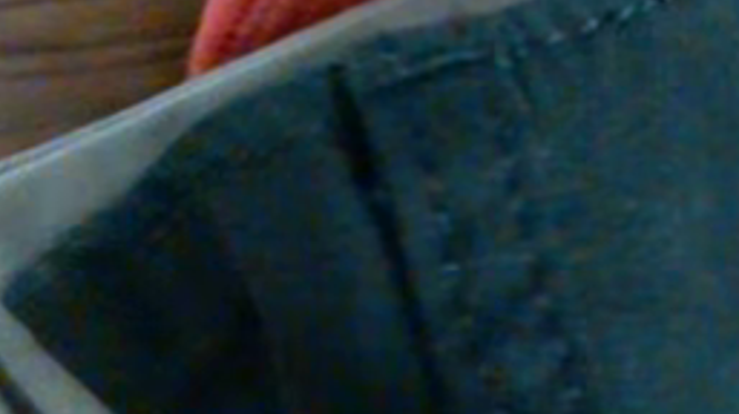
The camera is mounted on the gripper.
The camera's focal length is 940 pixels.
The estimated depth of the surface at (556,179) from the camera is 0.096 metres.
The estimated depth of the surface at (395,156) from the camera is 0.084 metres.
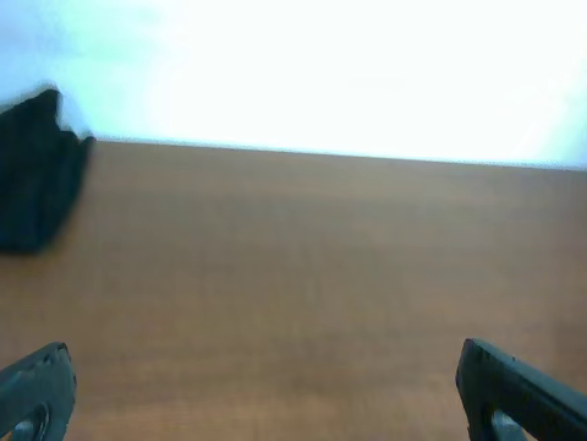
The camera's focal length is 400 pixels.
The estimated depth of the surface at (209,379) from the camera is 0.275 metres.
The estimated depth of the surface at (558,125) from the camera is 0.737 metres.
